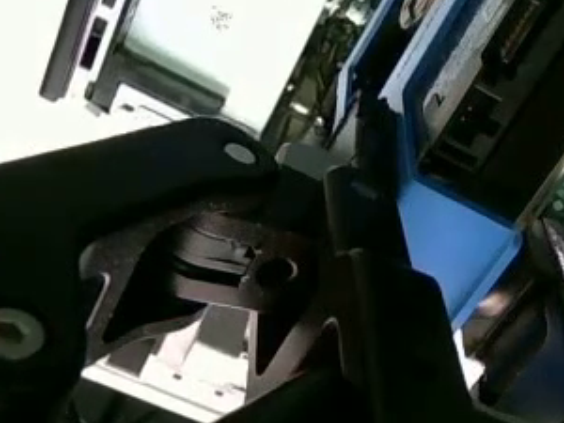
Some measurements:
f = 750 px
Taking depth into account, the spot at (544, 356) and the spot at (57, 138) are 12.6 in apart.
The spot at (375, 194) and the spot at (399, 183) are 0.7 in apart.
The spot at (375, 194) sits 4.5 in from the camera.
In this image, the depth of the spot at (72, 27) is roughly 13.8 in.
